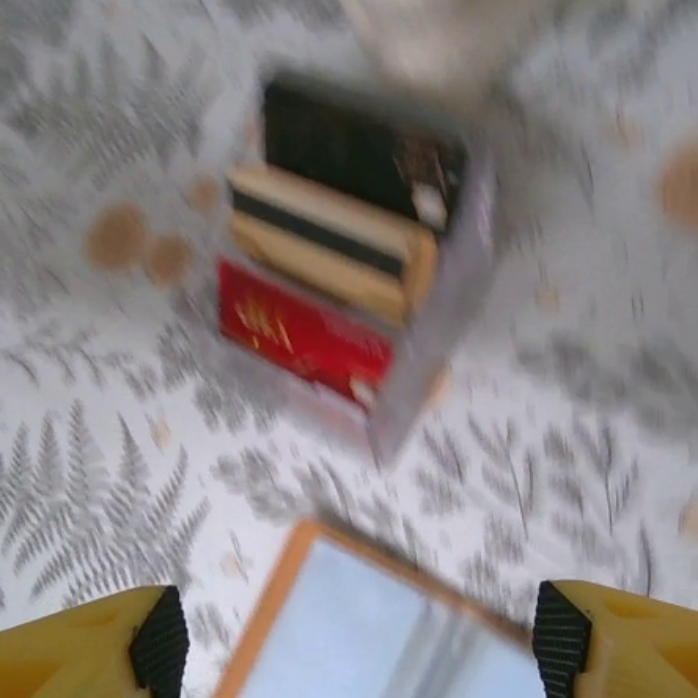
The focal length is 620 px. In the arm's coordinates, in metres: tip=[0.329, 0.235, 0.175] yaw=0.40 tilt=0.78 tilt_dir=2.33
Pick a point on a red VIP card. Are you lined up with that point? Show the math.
Red VIP card: at (305, 337)
Spot straight below the gripper: (490, 573)
Error right in the picture: about -0.059 m
Error up in the picture: about 0.090 m
Picture right, in the arm's axes = (cos(yaw), sin(yaw)) = (cos(0.40), sin(0.40)) = (0.921, 0.389)
Picture up, in the arm's axes = (-sin(yaw), cos(yaw)) = (-0.389, 0.921)
Move = error right * picture right + error up * picture up = -0.059 * (0.921, 0.389) + 0.090 * (-0.389, 0.921) = (-0.089, 0.060) m
Goal = tip + move = (0.329, 0.235) + (-0.089, 0.060) = (0.240, 0.295) m
Distance to move = sqrt((-0.089)^2 + 0.060^2) = 0.107 m
Lined up (within 0.02 m)? 0.107 >= 0.02, so no
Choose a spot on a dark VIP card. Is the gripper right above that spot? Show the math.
Dark VIP card: at (351, 148)
Spot straight below the gripper: (490, 573)
Error right in the picture: about -0.029 m
Error up in the picture: about 0.148 m
Picture right, in the arm's axes = (cos(yaw), sin(yaw)) = (cos(0.40), sin(0.40)) = (0.921, 0.389)
Picture up, in the arm's axes = (-sin(yaw), cos(yaw)) = (-0.389, 0.921)
Move = error right * picture right + error up * picture up = -0.029 * (0.921, 0.389) + 0.148 * (-0.389, 0.921) = (-0.084, 0.125) m
Goal = tip + move = (0.329, 0.235) + (-0.084, 0.125) = (0.245, 0.360) m
Distance to move = sqrt((-0.084)^2 + 0.125^2) = 0.151 m
Lined up (within 0.02 m)? 0.151 >= 0.02, so no
